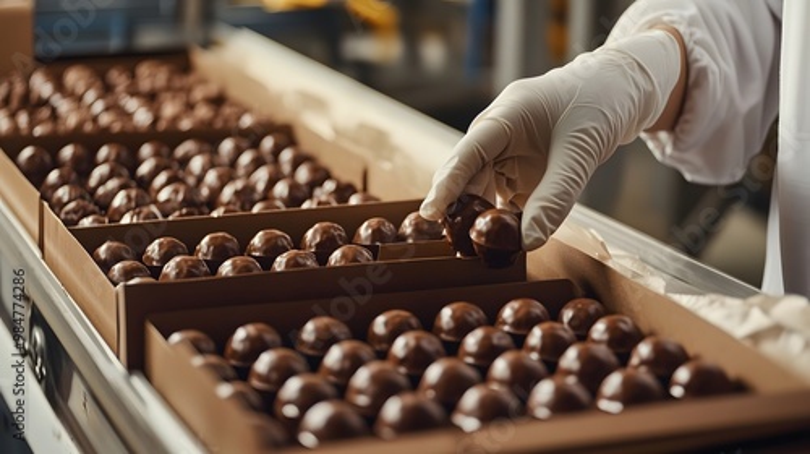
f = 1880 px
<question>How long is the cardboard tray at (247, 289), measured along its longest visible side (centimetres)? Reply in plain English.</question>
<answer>I make the cardboard tray at (247, 289) about 25.0 cm.</answer>
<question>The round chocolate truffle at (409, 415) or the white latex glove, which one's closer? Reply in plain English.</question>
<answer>Looks like the round chocolate truffle.</answer>
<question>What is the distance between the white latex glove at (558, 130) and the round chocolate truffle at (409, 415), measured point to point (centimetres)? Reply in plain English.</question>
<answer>Around 28.5 cm, point to point.</answer>
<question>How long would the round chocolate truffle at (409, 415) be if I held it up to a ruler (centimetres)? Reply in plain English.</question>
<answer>close to 3.1 cm</answer>
